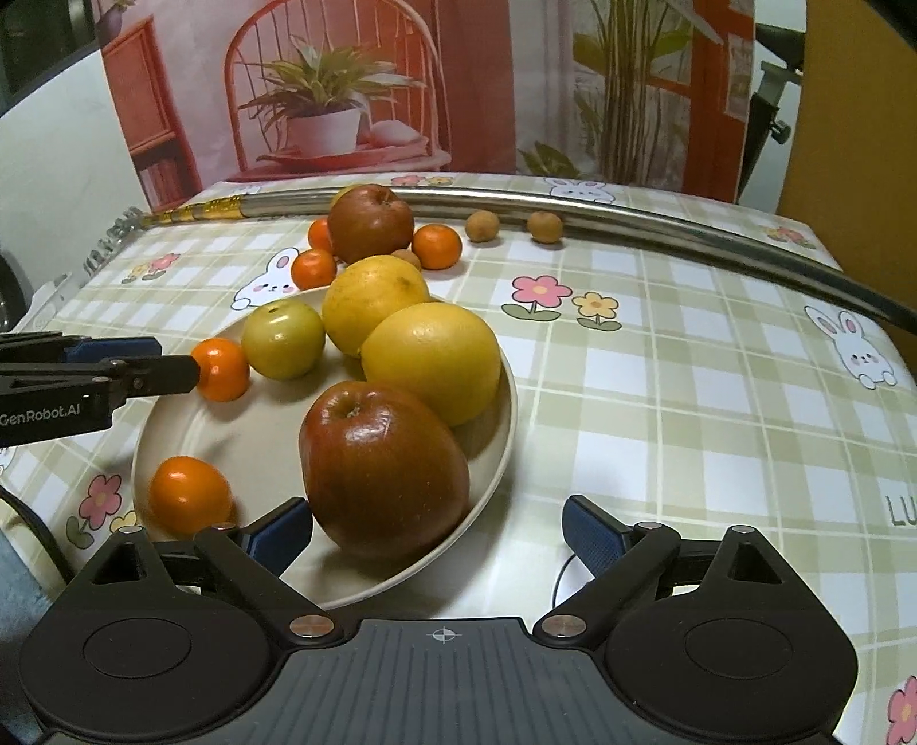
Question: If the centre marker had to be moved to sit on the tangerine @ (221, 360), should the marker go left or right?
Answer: left

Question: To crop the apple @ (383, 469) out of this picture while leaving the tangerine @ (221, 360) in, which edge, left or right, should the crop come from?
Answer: right

